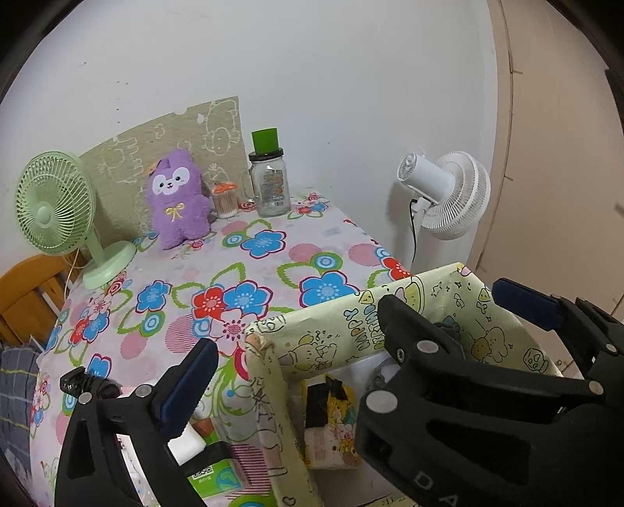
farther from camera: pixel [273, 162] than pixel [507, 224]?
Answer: nope
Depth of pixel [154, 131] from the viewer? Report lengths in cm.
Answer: roughly 39.7 centimetres
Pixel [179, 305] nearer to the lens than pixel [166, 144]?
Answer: yep
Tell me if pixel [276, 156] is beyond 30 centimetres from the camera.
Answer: yep
